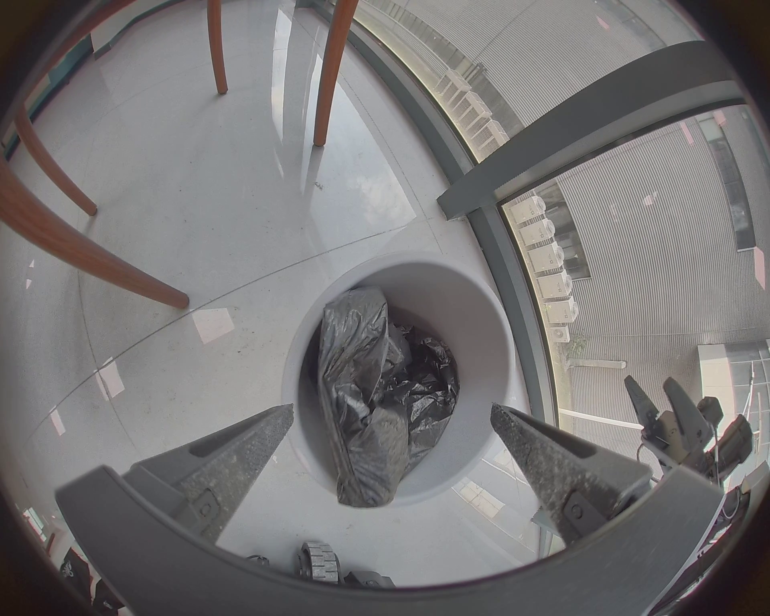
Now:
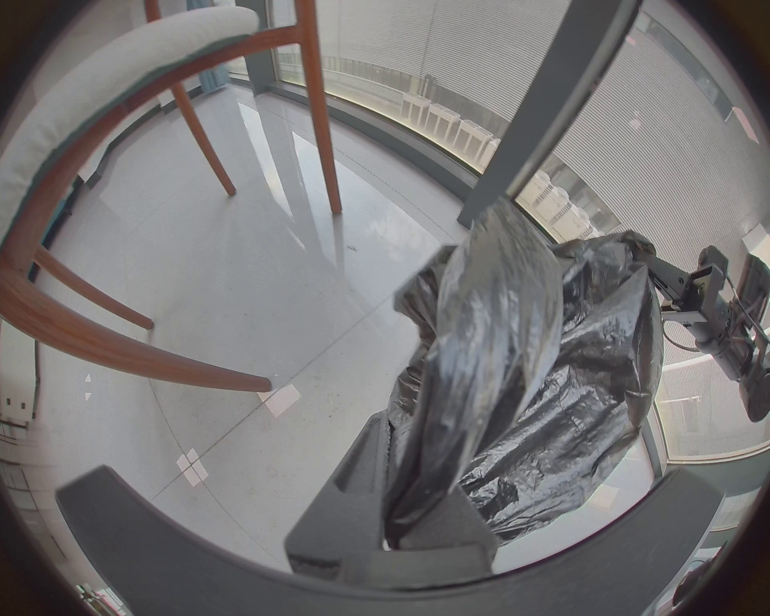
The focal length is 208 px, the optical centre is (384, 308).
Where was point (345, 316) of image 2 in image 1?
[284, 252]
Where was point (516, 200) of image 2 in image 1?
[503, 207]
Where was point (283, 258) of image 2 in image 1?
[243, 173]
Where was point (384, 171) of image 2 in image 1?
[386, 124]
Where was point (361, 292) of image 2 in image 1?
[310, 234]
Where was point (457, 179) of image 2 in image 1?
[454, 161]
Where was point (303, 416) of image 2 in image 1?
[212, 344]
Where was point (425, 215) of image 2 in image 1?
[408, 182]
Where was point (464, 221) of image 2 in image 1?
[442, 204]
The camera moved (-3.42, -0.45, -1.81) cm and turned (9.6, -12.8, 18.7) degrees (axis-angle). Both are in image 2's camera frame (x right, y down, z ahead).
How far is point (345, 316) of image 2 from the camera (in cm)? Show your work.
Same point in image 1: (284, 252)
Lens distortion: too large to triangulate
Depth by eye ≈ 40.4 cm
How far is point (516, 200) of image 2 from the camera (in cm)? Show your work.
Same point in image 1: (503, 207)
Lens distortion: too large to triangulate
Depth by eye ≈ 48.6 cm
